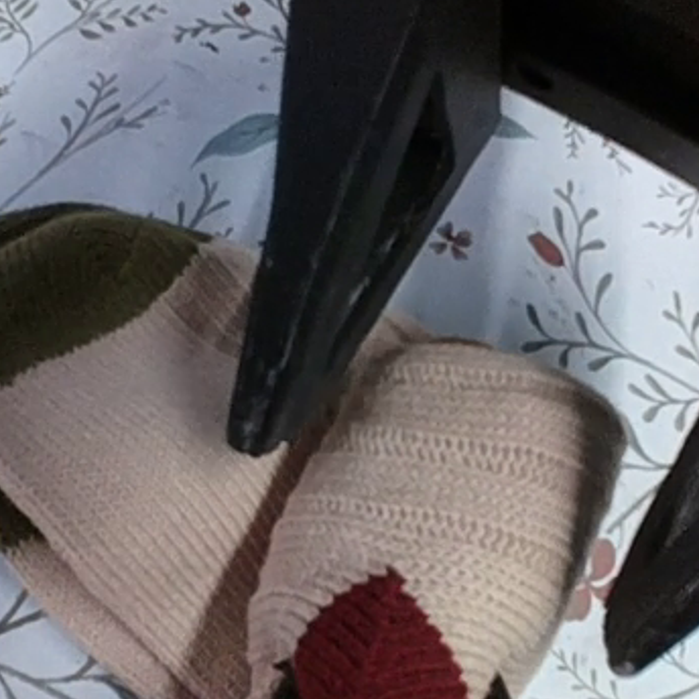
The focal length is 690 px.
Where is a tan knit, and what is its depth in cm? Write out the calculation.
Location: (462, 474)
Opposite edges: (280, 522), (552, 636)
Size in pixels = sqrt((552 - 280)^2 + (636 - 522)^2) = 295 px
Real size: about 4.1 cm
Depth = focal length * real size / size in pixels = 690 * 4.1 / 295 = 9.6 cm
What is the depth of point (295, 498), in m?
0.096
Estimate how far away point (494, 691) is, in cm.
7.7
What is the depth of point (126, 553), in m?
0.089
